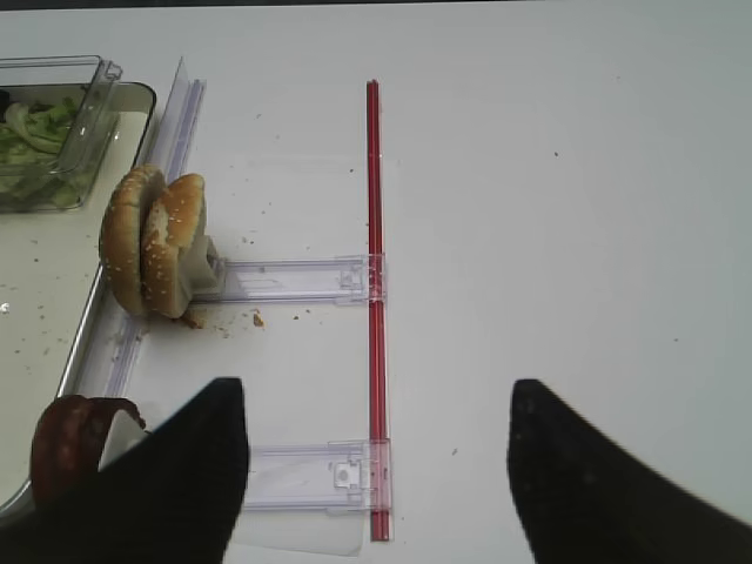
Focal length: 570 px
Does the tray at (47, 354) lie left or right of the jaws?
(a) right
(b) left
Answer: b
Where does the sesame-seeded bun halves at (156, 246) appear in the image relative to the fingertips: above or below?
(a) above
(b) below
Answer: a
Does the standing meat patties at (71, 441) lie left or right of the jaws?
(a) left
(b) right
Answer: a
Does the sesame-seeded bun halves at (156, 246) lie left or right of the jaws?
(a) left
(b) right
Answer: a
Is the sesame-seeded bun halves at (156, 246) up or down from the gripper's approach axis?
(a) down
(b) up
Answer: a
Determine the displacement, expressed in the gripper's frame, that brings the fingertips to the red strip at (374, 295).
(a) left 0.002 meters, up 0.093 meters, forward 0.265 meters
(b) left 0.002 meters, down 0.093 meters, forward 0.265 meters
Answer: b
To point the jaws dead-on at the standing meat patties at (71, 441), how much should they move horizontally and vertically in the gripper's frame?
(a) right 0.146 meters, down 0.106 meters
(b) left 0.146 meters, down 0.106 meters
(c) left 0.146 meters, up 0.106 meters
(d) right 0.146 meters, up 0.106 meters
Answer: b
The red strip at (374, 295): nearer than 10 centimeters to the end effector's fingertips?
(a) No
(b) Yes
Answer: a
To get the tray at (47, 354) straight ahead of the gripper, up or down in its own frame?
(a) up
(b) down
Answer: b
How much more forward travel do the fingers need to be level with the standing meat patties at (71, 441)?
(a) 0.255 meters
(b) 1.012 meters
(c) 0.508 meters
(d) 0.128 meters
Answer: d
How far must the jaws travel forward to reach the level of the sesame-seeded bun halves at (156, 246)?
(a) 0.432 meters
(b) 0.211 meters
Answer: b
